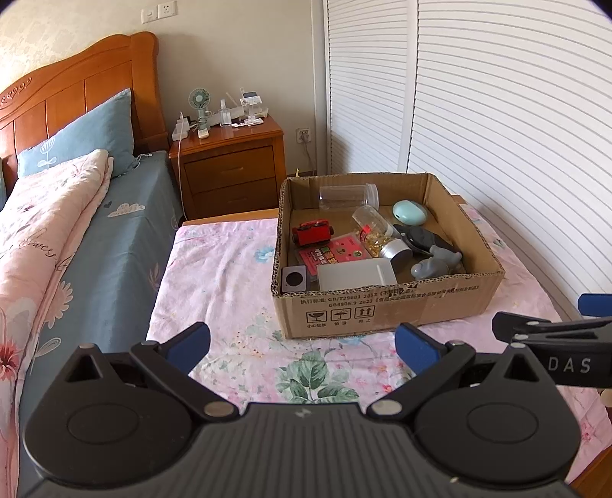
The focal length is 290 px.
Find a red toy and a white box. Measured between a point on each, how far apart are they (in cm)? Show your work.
Red toy: at (311, 232), depth ≈ 35.9 cm
White box: at (355, 274), depth ≈ 30.0 cm
Gap in the image plane ≈ 6.7 cm
Depth gap = 35.9 − 30.0 = 5.9 cm
Total distance = √(gap in the image plane² + depth gap²) = √(6.7² + 5.9²) = 8.9 cm
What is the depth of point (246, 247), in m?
0.428
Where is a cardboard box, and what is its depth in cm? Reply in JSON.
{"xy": [386, 310], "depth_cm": 27.5}
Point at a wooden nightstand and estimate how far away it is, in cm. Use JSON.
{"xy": [229, 169], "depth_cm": 110.5}
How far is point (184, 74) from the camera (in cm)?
107.5
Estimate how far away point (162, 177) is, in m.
0.931
